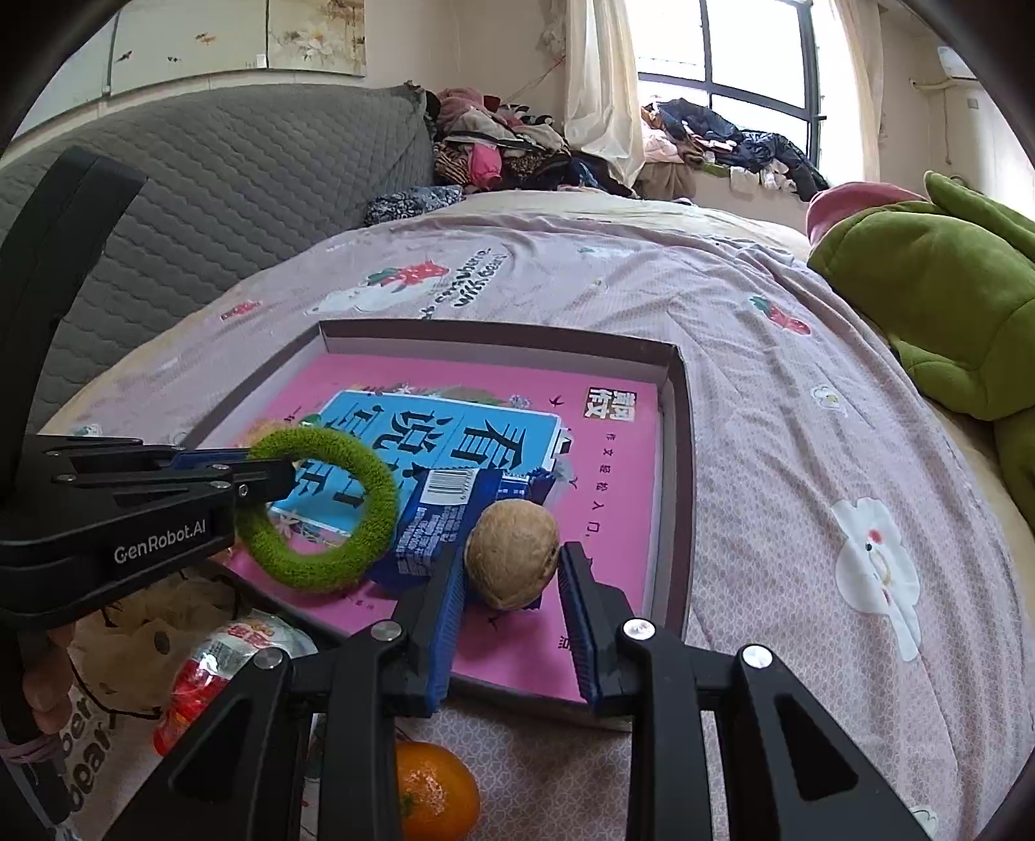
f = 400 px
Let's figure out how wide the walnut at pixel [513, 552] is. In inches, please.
Around 1.0 in.
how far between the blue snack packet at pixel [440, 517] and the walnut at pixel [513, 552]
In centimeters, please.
Around 5.6 cm.
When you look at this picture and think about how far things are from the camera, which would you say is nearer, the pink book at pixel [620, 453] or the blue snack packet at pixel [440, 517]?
The blue snack packet.
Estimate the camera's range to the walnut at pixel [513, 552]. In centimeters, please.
Around 10.6 cm.
